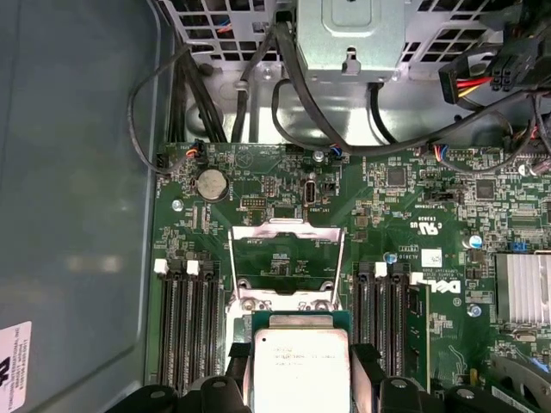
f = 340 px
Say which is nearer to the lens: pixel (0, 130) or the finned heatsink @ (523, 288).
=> pixel (0, 130)
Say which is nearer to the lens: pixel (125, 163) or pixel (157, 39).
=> pixel (125, 163)
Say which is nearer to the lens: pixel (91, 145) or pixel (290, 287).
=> pixel (91, 145)
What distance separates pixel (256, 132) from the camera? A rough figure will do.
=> 25 cm
